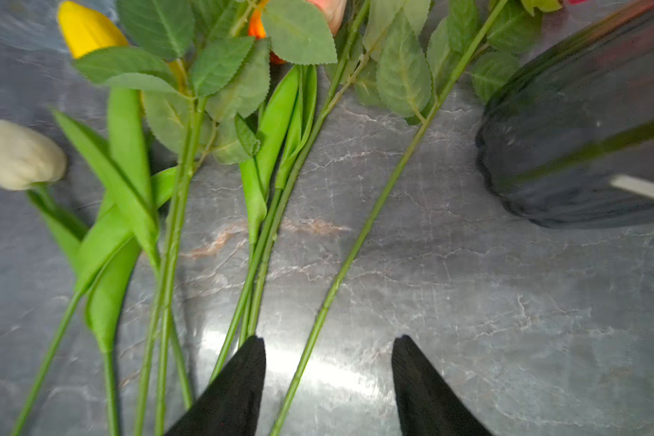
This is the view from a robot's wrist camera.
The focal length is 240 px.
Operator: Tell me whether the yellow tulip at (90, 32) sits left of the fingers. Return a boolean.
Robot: true
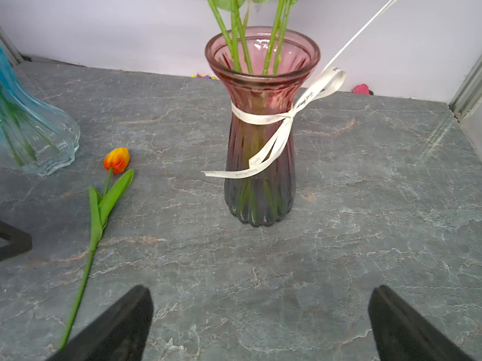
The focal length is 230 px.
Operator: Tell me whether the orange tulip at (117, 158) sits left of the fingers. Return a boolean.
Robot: true
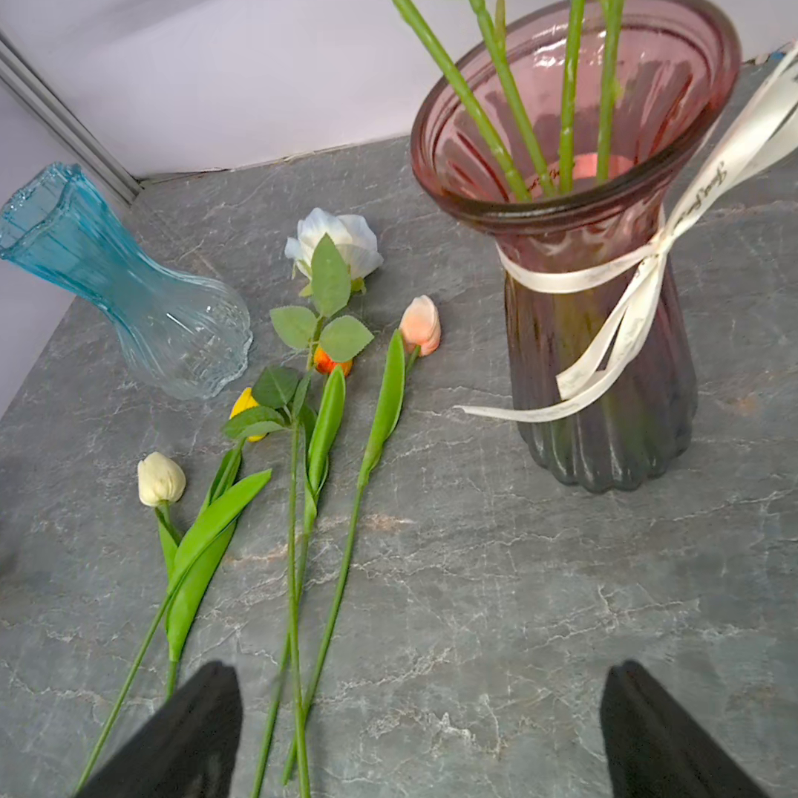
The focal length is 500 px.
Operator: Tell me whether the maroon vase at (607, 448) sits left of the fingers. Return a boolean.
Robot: false
